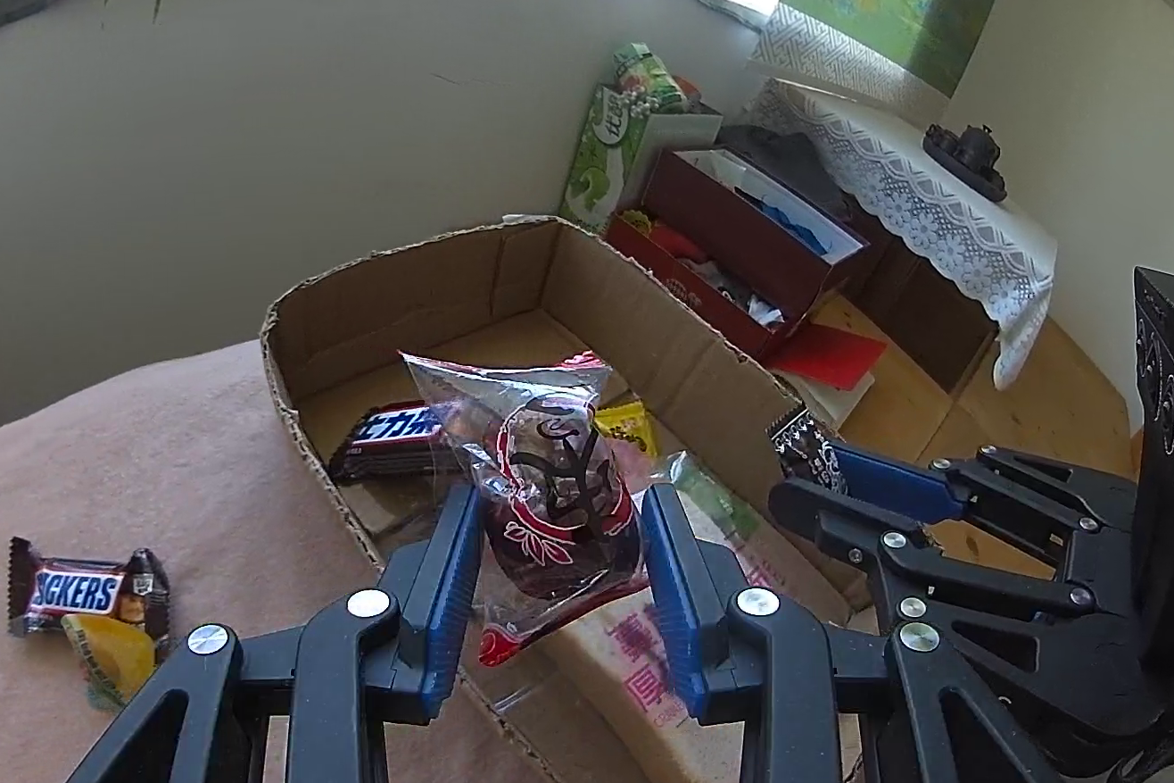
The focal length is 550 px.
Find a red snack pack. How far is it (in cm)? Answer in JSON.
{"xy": [561, 523], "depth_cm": 10.7}
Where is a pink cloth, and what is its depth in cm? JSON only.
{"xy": [174, 459], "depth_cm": 19.3}
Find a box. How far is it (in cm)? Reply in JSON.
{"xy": [690, 193], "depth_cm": 74.5}
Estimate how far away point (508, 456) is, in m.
0.107
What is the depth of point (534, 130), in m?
0.758
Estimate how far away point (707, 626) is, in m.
0.073
